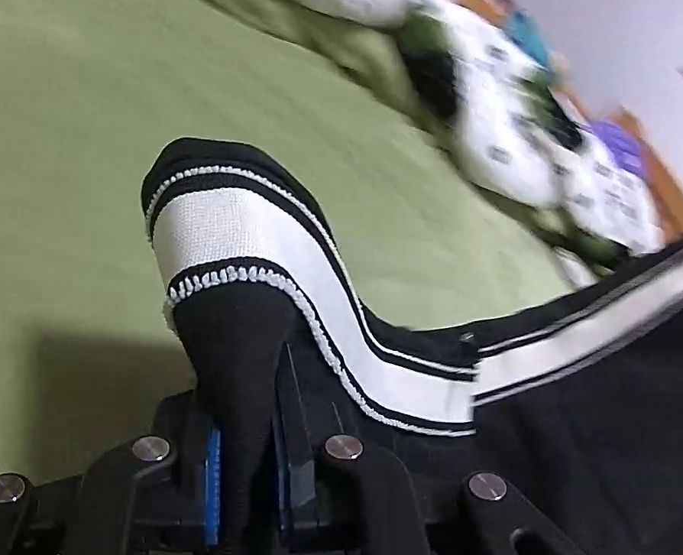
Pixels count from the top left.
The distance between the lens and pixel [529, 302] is 0.703 meters.
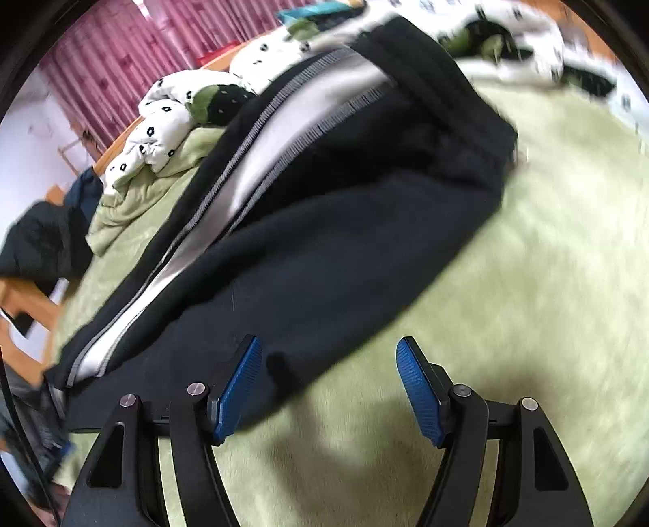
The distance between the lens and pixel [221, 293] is 0.177 meters.
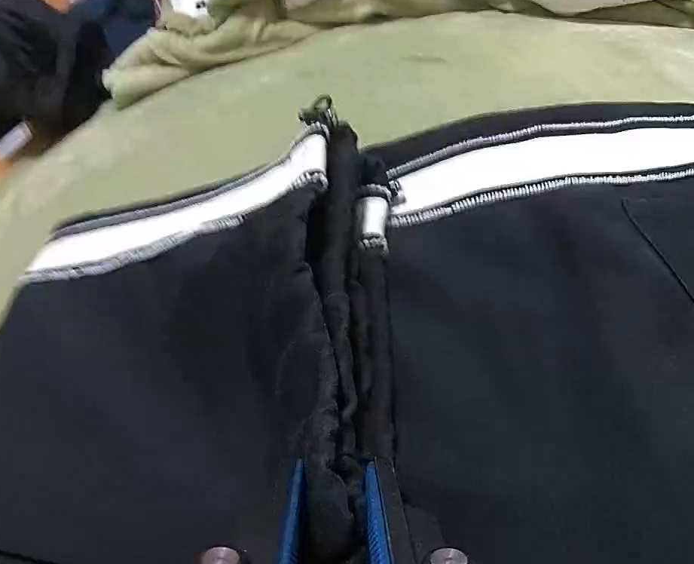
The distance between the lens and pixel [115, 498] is 0.141 meters.
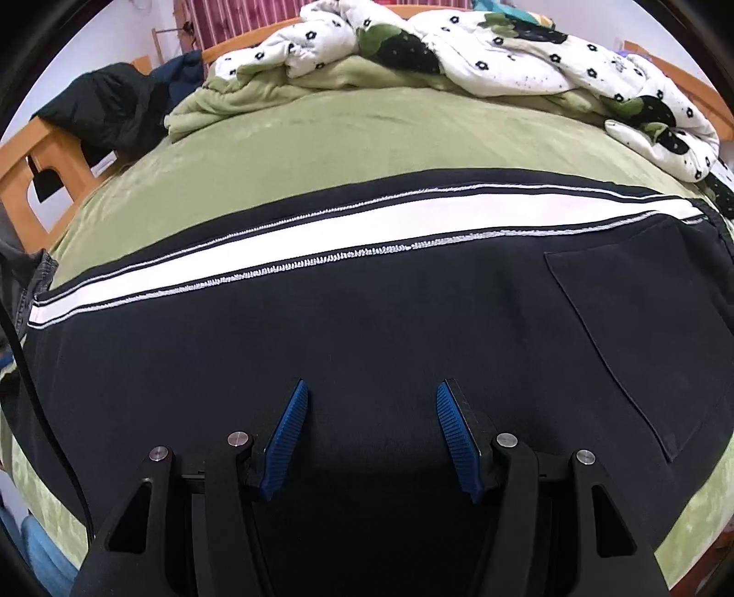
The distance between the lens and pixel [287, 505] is 0.099 meters.
